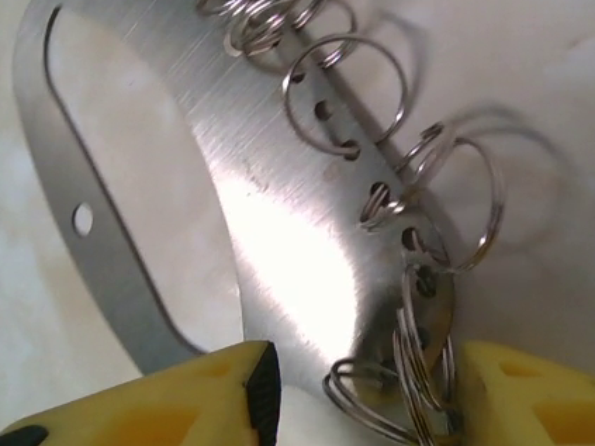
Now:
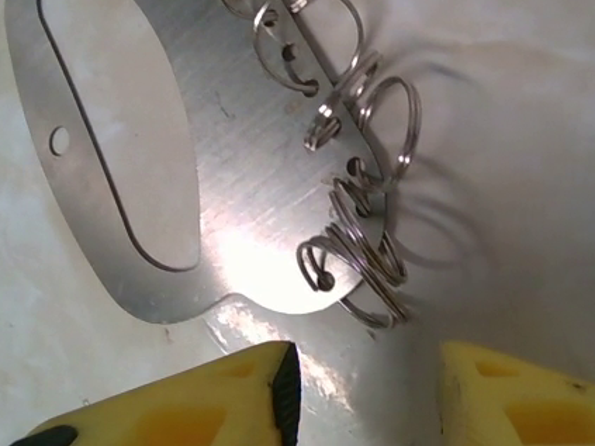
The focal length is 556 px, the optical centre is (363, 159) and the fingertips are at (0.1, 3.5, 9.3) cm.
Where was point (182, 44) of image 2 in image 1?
[202, 107]
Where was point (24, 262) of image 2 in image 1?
[17, 314]
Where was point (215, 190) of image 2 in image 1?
[252, 268]
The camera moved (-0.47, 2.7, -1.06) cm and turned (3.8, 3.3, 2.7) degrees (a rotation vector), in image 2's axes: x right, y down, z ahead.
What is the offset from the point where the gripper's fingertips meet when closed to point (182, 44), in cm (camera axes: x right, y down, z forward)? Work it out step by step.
Match in image 1: (202, 107)
Lens distortion: small
Without the rotation = (202, 107) rotated by (-3.8, -3.3, -2.7) degrees = (166, 152)
Parallax in y = 152 - 44 = 108 px
Pixels from centre = 152 - 159 = -7 px
Depth = (focal length * move down - pixels from centre * move ahead) / parallax = (556 * 2.7 - (-7) * (-1.06)) / 108 = (1501.2 - 7.42) / 108 = 1493.78 / 108 = 13.8 cm
Right of the camera = (x - centre x) * depth / focal length = (182 - 363) * 13.8 / 556 = -4.5 cm
Down from the camera = (y - centre y) * depth / focal length = (44 - 159) * 13.8 / 556 = -2.9 cm
From the fingertips = (right, down, depth) - fingertips = (-4.5, -2.9, 13.8) - (0.1, 3.5, 9.3) = (-4.6, -6.4, 4.5) cm
Between the fingers? no
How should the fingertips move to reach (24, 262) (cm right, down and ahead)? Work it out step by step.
Match in image 1: (17, 314)
Lens distortion: small
Without the rotation = (17, 314) rotated by (-3.8, -3.3, -2.7) degrees = (-29, 380)
Parallax in y = 380 - 262 = 118 px
Pixels from centre = 380 - 159 = 221 px
Depth = (focal length * move down - pixels from centre * move ahead) / parallax = (556 * 2.7 - 221 * (-1.06)) / 118 = (1501.2 - (-234.26)) / 118 = 1735.46 / 118 = 14.7 cm
Right of the camera ≈ -9.1 cm
Down from the camera ≈ 2.8 cm
From the fingertips = (right, down, depth) - fingertips = (-9.1, 2.8, 14.7) - (0.1, 3.5, 9.3) = (-9.2, -0.7, 5.4) cm
Between the fingers? no
